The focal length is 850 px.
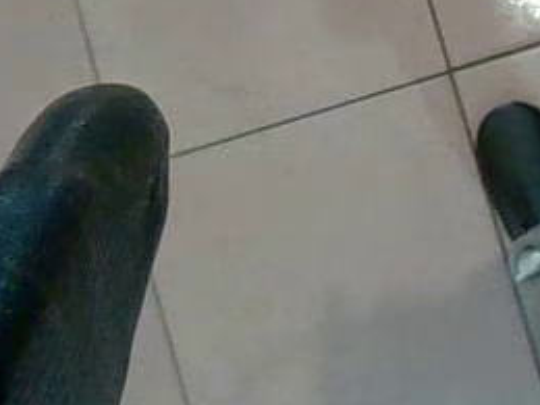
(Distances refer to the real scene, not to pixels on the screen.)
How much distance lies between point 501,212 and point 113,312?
1.946 ft

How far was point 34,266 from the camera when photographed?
68mm

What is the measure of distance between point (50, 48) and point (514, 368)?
474 mm

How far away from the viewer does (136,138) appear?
93mm

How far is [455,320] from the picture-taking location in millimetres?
672

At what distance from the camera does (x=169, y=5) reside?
0.714 metres

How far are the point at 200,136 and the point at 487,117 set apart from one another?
0.239m

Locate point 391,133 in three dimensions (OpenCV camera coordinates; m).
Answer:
(0.099, -0.055, 0.672)

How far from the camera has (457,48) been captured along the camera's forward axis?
648 millimetres

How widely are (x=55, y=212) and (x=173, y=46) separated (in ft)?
2.169

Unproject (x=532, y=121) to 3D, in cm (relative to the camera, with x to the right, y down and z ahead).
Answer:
(20.3, -6.2, 63.1)

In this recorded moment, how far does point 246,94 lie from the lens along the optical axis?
70.3cm

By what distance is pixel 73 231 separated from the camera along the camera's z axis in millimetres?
73

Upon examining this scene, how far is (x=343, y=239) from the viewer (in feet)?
2.270

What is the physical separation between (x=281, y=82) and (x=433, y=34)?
13.1cm

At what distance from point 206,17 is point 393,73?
0.166m

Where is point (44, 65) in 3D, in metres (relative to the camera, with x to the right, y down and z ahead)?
(-0.197, -0.122, 0.758)

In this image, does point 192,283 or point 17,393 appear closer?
point 17,393

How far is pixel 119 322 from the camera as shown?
8.9 centimetres
